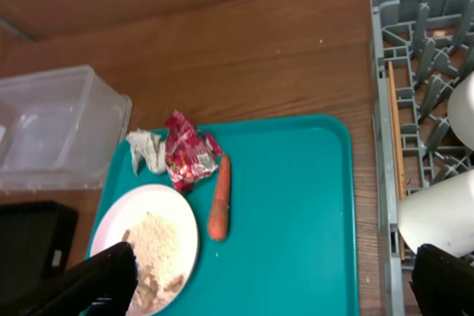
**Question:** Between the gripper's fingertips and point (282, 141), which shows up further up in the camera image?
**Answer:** Point (282, 141)

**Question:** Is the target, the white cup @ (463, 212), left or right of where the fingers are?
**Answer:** Right

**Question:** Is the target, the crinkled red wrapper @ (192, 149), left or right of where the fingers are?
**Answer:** Left

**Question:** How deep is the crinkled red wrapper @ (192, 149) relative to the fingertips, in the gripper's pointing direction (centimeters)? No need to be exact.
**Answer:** 36 centimeters

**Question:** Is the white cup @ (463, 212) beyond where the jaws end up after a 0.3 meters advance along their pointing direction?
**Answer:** No

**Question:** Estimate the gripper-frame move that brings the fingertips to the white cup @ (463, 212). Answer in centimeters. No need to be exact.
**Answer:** 16 centimeters to the right; 8 centimeters down; 13 centimeters forward

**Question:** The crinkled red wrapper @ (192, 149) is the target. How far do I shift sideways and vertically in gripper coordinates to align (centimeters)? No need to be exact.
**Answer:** 13 centimeters to the left; 12 centimeters down

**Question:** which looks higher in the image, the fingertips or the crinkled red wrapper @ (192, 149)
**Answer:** The crinkled red wrapper @ (192, 149)

